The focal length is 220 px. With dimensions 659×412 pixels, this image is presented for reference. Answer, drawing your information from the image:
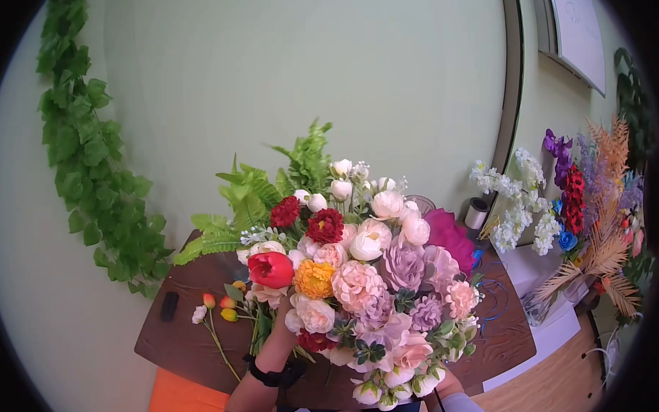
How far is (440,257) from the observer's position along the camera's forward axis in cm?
20.1

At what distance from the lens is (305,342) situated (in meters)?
0.189

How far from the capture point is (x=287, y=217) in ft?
0.791

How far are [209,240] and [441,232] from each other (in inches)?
11.46

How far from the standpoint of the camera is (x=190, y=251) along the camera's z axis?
0.804ft

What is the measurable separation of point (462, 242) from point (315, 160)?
23.2cm

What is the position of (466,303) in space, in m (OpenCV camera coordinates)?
(0.133, 0.094, 0.169)

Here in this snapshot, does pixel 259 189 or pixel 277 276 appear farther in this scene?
pixel 259 189

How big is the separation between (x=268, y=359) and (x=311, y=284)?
0.219 meters

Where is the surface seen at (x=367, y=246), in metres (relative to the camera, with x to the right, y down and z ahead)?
(0.032, 0.034, 0.183)

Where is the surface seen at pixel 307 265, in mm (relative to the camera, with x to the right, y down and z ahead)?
(-20, 55, 199)

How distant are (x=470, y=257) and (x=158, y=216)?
0.884 metres

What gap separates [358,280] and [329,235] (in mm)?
58

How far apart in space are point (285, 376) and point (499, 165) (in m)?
0.844

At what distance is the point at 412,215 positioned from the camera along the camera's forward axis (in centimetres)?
22.0

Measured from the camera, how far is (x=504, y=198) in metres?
0.664

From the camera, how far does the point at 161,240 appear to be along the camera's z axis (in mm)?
719

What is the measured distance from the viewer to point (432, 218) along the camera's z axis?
26.6 cm

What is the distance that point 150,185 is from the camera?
1.758 feet
